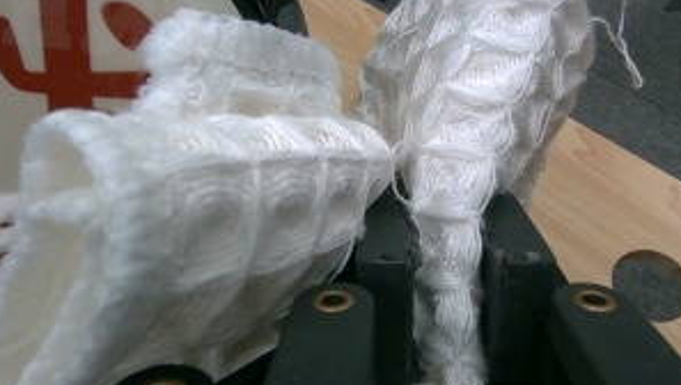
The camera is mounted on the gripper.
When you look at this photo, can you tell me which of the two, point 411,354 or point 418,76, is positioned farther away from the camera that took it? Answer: point 418,76
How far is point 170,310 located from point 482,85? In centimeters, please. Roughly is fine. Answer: 6
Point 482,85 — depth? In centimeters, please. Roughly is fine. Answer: 9
